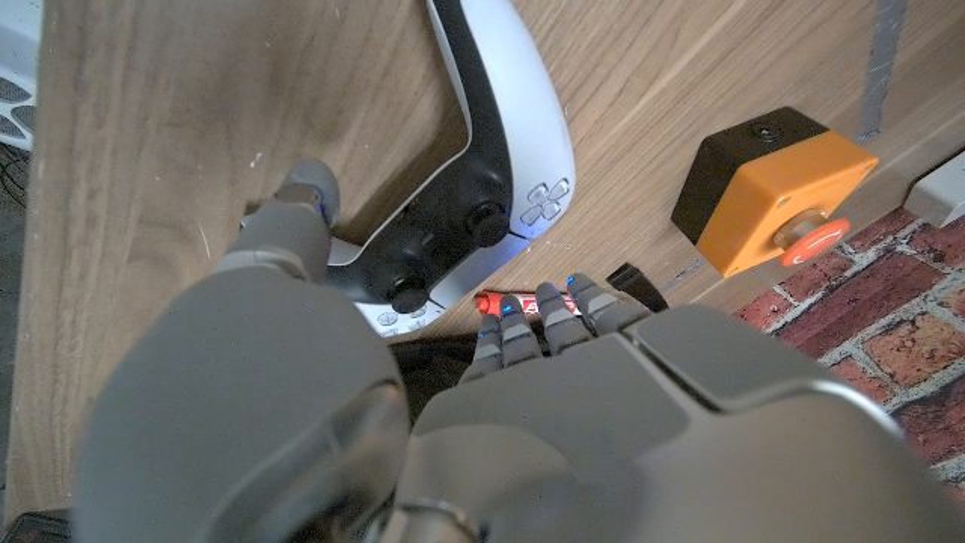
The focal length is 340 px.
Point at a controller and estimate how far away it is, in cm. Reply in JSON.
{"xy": [480, 187], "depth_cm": 14.4}
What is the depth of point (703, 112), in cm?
21.6
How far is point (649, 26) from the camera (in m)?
0.16
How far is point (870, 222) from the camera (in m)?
0.47
